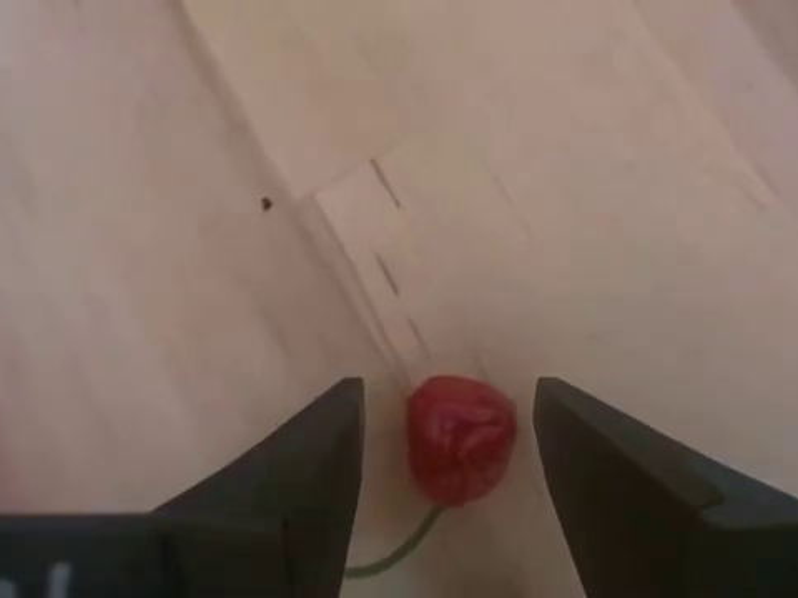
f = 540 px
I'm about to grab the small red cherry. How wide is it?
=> Around 2.2 cm
